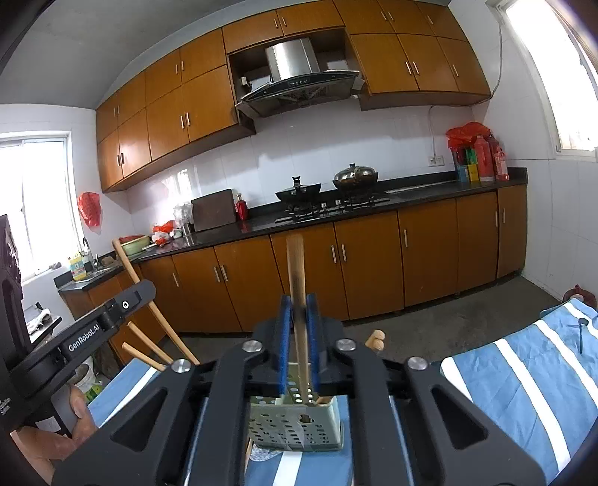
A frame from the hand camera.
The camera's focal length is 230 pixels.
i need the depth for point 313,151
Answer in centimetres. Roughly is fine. Its depth is about 172 cm.
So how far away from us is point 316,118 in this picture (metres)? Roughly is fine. Point 316,118 sits about 1.65 m away.
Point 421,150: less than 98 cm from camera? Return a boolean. False
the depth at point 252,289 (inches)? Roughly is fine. Approximately 57 in.
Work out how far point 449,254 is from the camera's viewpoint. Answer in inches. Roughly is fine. Its depth is about 49 in.
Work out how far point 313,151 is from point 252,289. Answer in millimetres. The distance is about 1128 mm.
